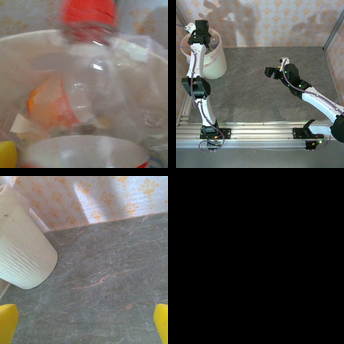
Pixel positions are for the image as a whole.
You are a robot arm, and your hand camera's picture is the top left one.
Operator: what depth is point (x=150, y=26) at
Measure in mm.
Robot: I'd estimate 298 millimetres.
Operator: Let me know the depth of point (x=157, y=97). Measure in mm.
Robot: Estimated at 168 millimetres.
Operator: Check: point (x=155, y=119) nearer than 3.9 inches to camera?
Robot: no
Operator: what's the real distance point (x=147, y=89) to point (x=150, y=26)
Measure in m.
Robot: About 0.176 metres.
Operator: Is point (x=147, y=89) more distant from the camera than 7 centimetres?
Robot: yes
